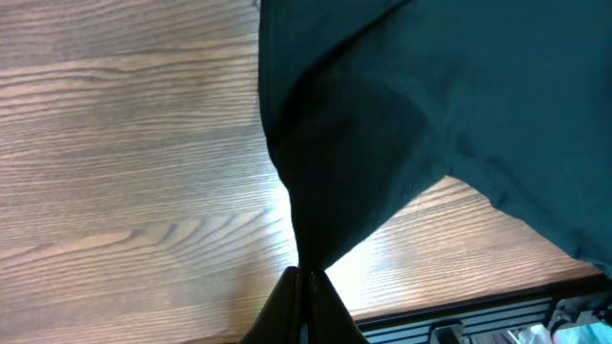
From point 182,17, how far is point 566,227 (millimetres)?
454 millimetres
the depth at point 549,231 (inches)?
14 inches
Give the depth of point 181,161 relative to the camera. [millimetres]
282 millimetres
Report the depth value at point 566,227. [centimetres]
36 centimetres
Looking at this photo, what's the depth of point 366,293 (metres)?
0.40 metres
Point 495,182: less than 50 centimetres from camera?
yep
